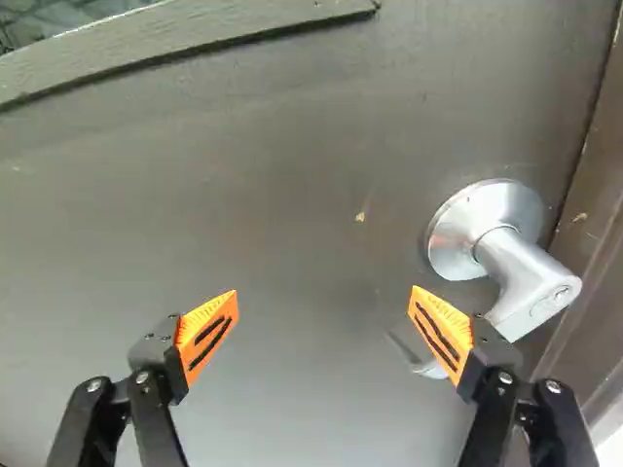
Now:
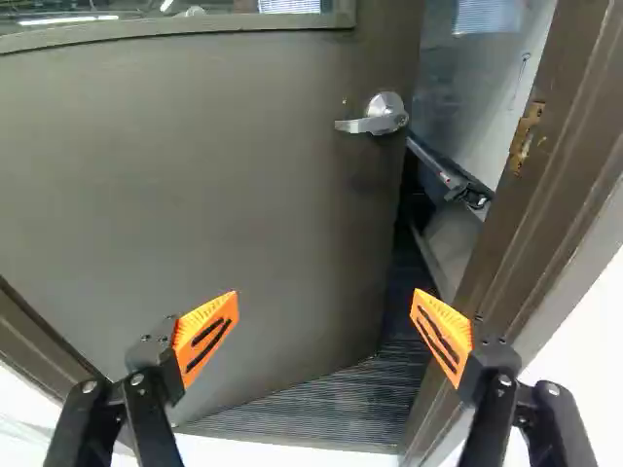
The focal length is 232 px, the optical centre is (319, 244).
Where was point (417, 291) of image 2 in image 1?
moved
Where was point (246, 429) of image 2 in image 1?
out of view
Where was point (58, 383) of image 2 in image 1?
out of view
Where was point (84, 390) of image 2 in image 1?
on the gripper
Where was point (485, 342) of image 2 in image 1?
on the gripper
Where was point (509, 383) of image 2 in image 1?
on the gripper
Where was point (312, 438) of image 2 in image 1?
out of view
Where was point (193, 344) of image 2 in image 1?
on the gripper
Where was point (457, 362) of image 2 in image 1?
on the gripper
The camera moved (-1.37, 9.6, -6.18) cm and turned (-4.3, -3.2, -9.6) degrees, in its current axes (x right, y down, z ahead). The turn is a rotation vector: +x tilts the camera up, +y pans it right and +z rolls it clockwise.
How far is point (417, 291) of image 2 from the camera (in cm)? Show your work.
In image 1: it moved, so can't triangulate
Depth ≈ 17.8 cm
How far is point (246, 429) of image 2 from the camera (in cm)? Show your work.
In image 1: out of view, so can't triangulate
Depth ≈ 84.7 cm
